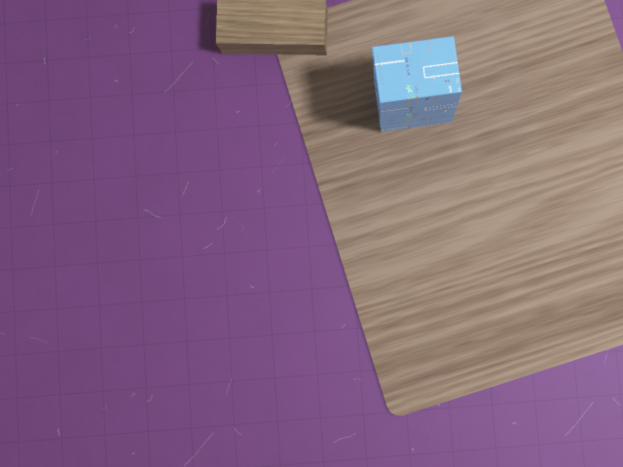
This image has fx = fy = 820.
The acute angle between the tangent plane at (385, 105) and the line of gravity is 2 degrees.
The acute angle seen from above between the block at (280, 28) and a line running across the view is 1 degree.
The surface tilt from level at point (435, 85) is 0 degrees.
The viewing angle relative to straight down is 8 degrees.
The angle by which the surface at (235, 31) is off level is 0 degrees.
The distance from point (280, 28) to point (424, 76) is 17 cm.
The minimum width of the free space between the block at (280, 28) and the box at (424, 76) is 5 cm.
